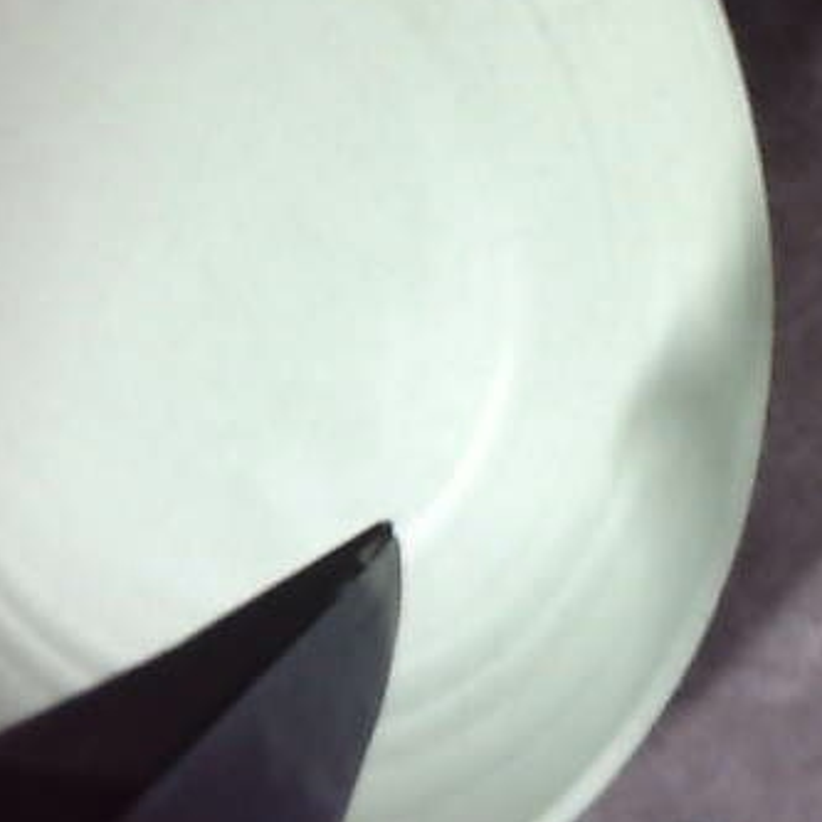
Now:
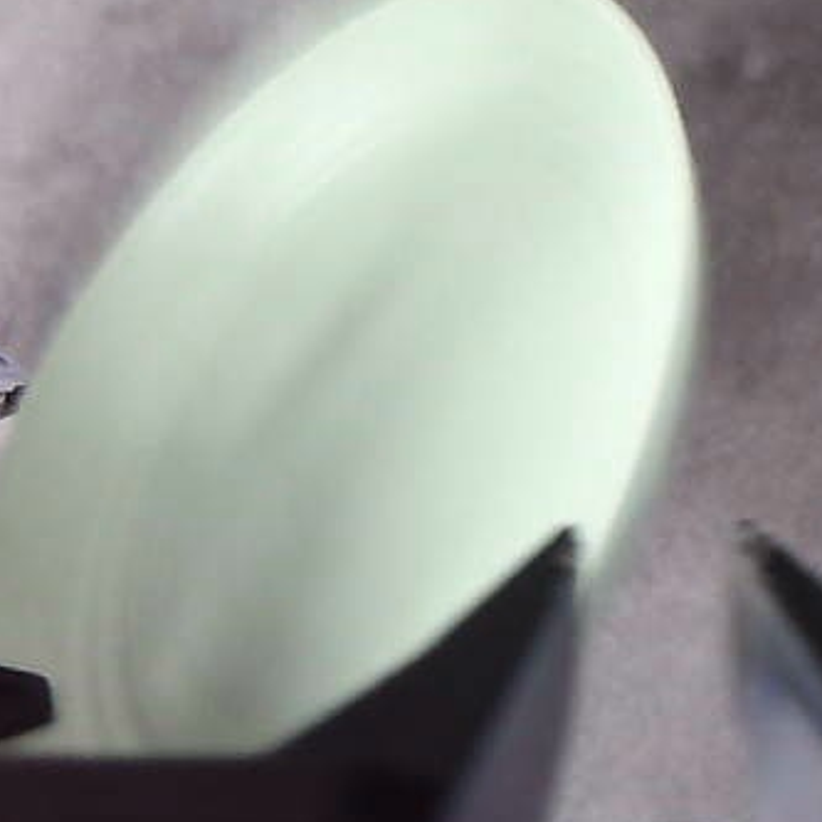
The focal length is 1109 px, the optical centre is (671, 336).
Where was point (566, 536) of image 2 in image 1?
on the gripper
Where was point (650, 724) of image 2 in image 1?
out of view
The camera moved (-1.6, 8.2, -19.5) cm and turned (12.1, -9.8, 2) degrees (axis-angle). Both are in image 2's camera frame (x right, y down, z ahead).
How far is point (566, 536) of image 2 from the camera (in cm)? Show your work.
Same point in image 1: it moves with the camera, so can't triangulate
Depth: about 12.3 cm
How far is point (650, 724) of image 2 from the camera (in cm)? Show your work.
Same point in image 1: out of view, so can't triangulate
Depth: about 36.7 cm
